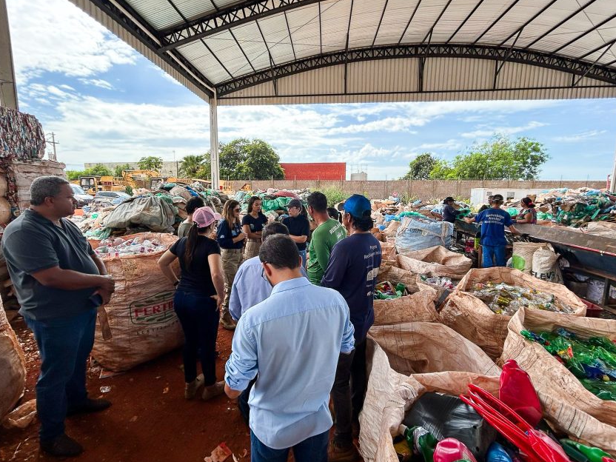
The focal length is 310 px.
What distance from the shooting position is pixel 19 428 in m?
2.05

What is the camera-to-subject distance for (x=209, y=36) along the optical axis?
832cm

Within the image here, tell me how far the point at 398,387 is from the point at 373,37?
11652 millimetres

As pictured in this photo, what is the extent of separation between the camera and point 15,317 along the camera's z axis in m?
3.54

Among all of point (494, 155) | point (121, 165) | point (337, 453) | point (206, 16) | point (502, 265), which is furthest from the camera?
point (121, 165)

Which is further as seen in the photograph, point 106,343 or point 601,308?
point 601,308

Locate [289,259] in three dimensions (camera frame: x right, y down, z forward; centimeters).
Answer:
(-7, 11, 117)

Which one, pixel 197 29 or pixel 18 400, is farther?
pixel 197 29

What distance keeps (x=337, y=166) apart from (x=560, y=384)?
29.4 m

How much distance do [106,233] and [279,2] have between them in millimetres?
6961

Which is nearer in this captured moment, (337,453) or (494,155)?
(337,453)

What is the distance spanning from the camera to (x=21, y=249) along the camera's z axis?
1.64 meters

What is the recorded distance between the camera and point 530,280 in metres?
3.12

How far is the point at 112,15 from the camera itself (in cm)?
621

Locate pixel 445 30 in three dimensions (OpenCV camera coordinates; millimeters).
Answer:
(4527, -6622, 10229)

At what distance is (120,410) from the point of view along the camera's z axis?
2.29 meters

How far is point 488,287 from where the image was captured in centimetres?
310

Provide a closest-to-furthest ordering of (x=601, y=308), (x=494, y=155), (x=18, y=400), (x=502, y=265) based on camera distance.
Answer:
(x=18, y=400)
(x=601, y=308)
(x=502, y=265)
(x=494, y=155)

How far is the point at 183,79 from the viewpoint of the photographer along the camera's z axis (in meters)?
9.60

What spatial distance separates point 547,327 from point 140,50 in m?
9.33

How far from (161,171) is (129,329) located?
32.3 m

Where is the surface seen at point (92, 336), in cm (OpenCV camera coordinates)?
(-157, 77, 220)

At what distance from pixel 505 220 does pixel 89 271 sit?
5.13 meters
